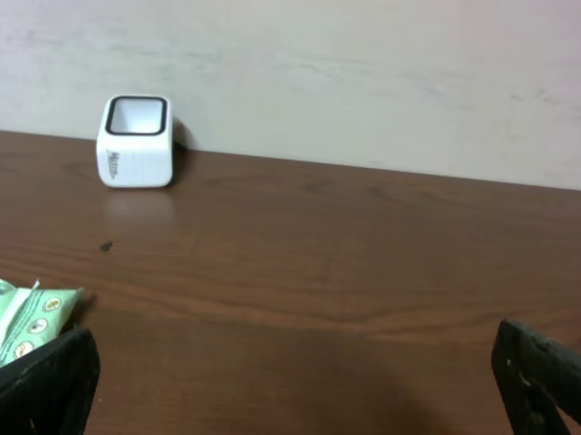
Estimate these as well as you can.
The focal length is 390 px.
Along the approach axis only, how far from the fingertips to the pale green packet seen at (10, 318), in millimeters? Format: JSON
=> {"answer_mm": 141}
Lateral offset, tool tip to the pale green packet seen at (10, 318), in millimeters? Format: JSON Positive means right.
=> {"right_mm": -192}
